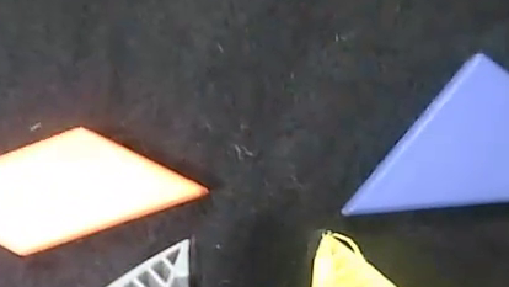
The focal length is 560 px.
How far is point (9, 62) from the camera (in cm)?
15.6
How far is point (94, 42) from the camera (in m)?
0.152
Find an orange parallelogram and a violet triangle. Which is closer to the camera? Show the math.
Orange parallelogram: at (60, 189), depth ≈ 15.0 cm
Violet triangle: at (496, 148), depth ≈ 12.7 cm
Compare the depths: 12.7 < 15.0
Closer to the camera: violet triangle
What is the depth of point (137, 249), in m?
0.151
